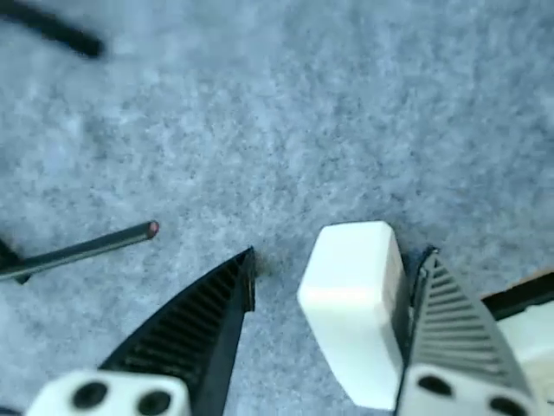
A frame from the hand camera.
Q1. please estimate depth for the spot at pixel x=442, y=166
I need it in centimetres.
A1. 10.5

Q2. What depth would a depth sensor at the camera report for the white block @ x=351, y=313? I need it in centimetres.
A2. 9.4

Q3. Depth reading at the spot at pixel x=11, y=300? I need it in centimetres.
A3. 11.9

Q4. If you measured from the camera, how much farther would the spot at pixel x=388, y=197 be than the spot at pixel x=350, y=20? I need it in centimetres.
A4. 2.1

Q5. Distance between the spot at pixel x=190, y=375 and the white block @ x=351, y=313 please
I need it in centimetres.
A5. 3.9

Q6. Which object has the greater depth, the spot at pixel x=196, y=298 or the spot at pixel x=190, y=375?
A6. spot at pixel x=196, y=298

